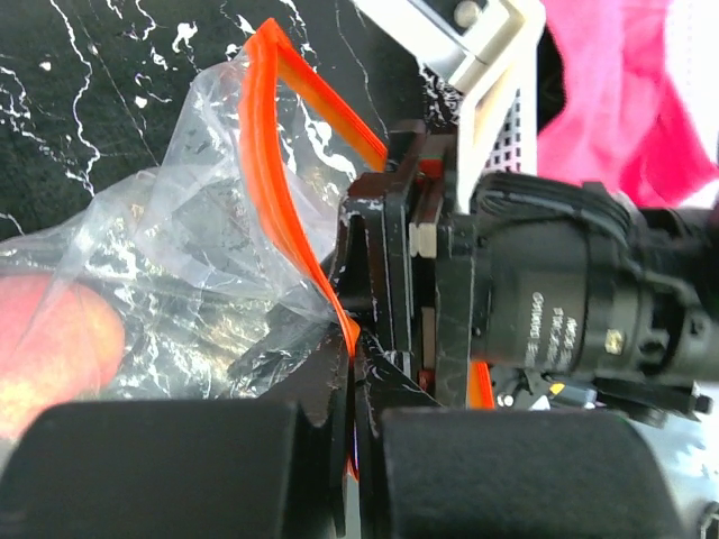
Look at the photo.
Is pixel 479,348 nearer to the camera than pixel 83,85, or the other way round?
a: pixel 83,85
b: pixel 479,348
b
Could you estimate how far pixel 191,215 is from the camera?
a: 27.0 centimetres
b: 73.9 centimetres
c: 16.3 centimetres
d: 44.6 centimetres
a
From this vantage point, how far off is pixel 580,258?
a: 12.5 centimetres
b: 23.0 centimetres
a
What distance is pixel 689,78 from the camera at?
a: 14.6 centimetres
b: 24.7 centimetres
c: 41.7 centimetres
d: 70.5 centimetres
c
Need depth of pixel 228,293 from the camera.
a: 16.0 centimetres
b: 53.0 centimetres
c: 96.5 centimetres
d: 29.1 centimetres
d
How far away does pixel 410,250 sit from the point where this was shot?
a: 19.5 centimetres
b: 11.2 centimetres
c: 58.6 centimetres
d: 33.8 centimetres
b
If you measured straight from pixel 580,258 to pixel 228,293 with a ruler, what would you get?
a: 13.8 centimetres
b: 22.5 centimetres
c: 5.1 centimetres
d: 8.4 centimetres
b
